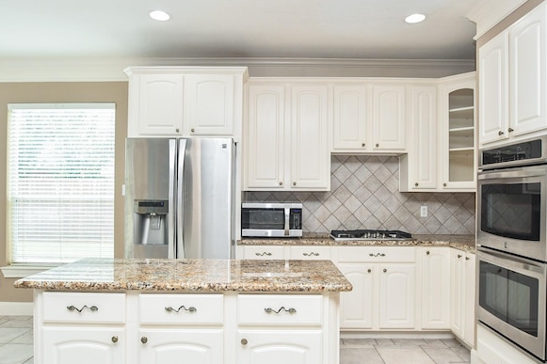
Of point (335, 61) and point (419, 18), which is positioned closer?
point (419, 18)

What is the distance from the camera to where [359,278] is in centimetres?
304

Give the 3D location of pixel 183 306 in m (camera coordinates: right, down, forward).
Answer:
(-0.41, 0.56, 1.59)

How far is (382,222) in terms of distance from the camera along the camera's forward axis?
3.60 metres

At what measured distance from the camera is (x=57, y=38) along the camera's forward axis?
3168 mm

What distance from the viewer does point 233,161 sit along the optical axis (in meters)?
3.02

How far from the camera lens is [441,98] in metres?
3.24

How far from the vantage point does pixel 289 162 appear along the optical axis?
10.9 ft

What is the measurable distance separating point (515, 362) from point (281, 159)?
227 centimetres

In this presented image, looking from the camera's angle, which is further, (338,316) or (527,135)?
(527,135)

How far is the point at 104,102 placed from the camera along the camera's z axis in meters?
3.73

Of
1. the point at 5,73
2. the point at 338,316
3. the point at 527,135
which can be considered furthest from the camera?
the point at 5,73

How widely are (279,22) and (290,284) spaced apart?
210 centimetres

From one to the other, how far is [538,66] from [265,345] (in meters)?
2.00

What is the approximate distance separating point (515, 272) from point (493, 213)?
0.39m

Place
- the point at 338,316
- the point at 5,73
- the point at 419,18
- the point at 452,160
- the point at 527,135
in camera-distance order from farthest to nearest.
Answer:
the point at 5,73, the point at 452,160, the point at 419,18, the point at 527,135, the point at 338,316

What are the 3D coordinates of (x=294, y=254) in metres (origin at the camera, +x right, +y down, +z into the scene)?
(0.18, 0.63, 3.06)

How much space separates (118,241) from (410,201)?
304 cm

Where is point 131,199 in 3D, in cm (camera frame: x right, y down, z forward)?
(-117, 15, 295)

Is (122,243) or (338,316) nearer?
(338,316)

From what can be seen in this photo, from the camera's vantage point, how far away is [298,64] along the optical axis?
3.61 m

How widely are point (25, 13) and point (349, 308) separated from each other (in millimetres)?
3465

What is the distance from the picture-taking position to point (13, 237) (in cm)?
380
